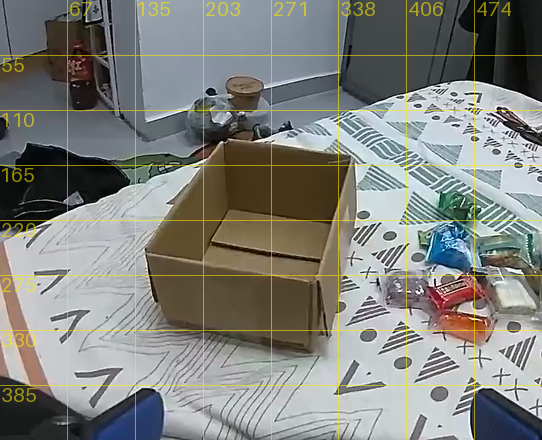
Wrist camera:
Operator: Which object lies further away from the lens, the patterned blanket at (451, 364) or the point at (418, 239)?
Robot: point at (418, 239)
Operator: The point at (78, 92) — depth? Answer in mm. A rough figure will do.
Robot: 1801
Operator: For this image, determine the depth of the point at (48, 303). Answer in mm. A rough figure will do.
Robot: 463
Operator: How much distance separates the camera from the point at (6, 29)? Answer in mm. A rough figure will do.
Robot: 2112
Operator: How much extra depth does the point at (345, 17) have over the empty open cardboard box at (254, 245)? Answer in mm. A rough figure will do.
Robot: 1341
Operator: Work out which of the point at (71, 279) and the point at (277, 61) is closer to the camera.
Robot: point at (71, 279)
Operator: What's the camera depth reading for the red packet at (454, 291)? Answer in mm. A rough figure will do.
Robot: 454
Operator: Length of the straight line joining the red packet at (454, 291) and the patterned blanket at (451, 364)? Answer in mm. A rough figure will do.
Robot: 85
